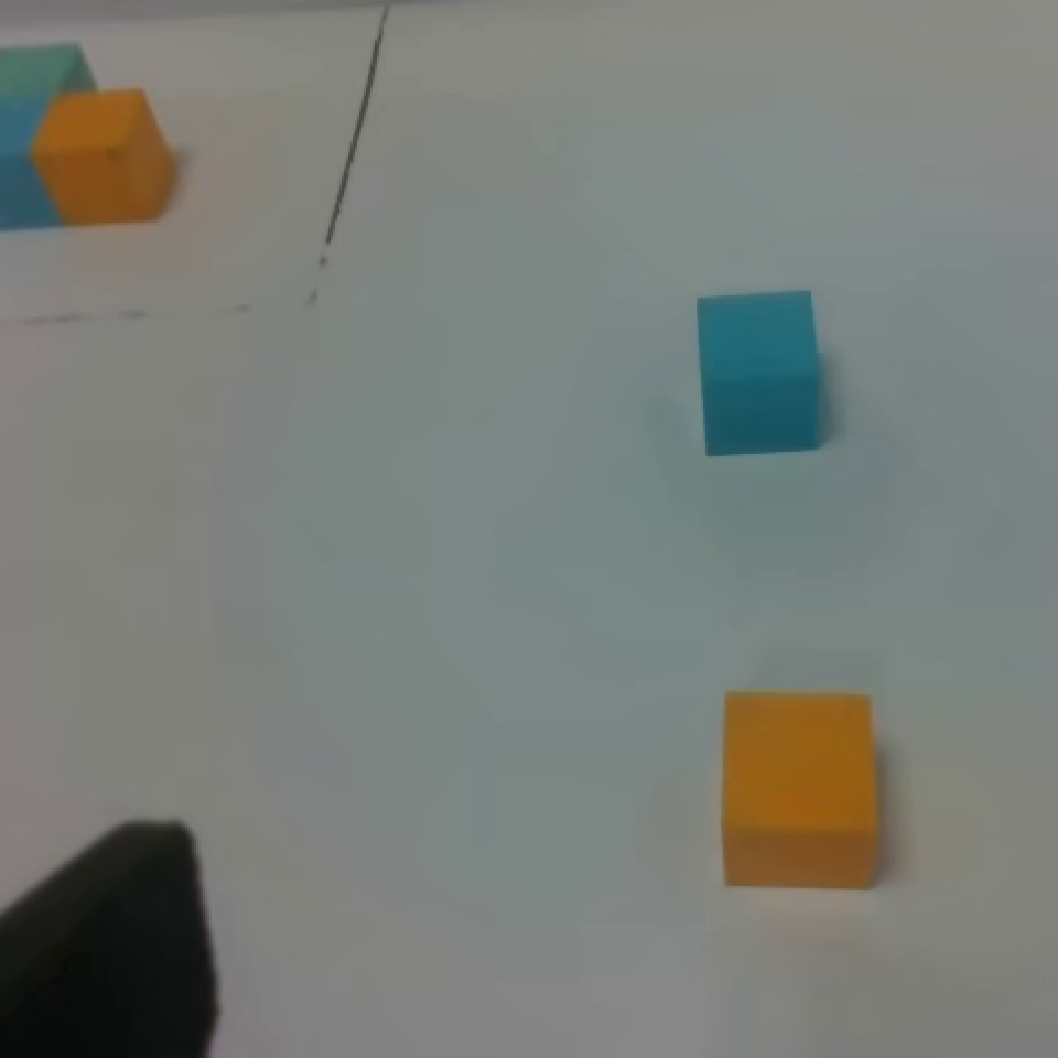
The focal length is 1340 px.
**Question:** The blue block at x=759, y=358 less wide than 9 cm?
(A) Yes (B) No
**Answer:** A

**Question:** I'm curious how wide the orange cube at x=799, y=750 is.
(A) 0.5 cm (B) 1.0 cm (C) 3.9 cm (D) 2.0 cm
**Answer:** C

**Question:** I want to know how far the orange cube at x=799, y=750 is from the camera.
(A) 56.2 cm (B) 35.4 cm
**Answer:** B

